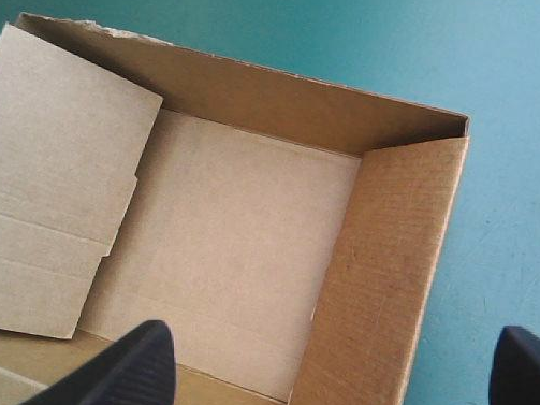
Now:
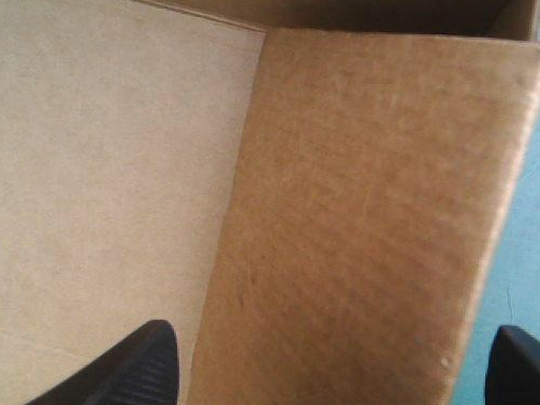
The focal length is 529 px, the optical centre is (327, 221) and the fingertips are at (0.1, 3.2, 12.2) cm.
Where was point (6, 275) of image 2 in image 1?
[206, 279]
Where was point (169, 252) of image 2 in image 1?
[297, 267]
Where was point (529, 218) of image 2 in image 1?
[493, 256]
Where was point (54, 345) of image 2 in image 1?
[225, 320]
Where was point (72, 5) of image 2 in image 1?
[264, 145]
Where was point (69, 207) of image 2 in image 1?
[246, 242]
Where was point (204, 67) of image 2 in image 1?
[326, 174]
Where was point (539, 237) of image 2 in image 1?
[498, 267]
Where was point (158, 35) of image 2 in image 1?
[304, 160]
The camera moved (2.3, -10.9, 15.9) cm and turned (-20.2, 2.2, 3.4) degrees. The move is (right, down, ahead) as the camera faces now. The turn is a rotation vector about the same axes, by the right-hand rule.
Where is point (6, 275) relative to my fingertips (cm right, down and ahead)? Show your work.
In image 1: (206, 279)
Lens distortion: small
With the camera's turn undone = (206, 279) rotated by (20.2, -2.2, -3.4) degrees = (179, 97)
Shift in y = 97 - 275 = -178 px
Pixels from centre = 97 - 221 = -124 px
Depth = (focal length * move down - pixels from centre * move ahead) / shift = (529 * (-10.9) - (-124) * 15.9) / (-178) = (-5766.1 - (-1971.6)) / (-178) = -3794.5 / (-178) = 21.3 cm
Right of the camera ≈ -12.7 cm
Down from the camera ≈ 2.2 cm
Offset = (right, down, depth) - fingertips = (-12.7, 2.2, 21.3) - (0.1, 3.2, 12.2) = (-12.8, -1.0, 9.1) cm
Would closing now pinch that exact spot? no
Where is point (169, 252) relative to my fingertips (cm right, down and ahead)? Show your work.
In image 1: (297, 267)
Lens distortion: small
With the camera's turn undone = (297, 267) rotated by (20.2, -2.2, -3.4) degrees = (272, 79)
Shift in y = 79 - 252 = -173 px
Pixels from centre = 79 - 221 = -142 px
Depth = (focal length * move down - pixels from centre * move ahead) / shift = (529 * (-10.9) - (-142) * 15.9) / (-173) = (-5766.1 - (-2257.8)) / (-173) = -3508.3 / (-173) = 20.3 cm
Right of the camera = (x - centre x) * depth / focal length = (169 - 327) * 20.3 / 529 = -6.1 cm
Down from the camera = (y - centre y) * depth / focal length = (252 - 221) * 20.3 / 529 = 1.2 cm
Offset = (right, down, depth) - fingertips = (-6.1, 1.2, 20.3) - (0.1, 3.2, 12.2) = (-6.2, -2.0, 8.1) cm
Would closing now pinch that exact spot? no
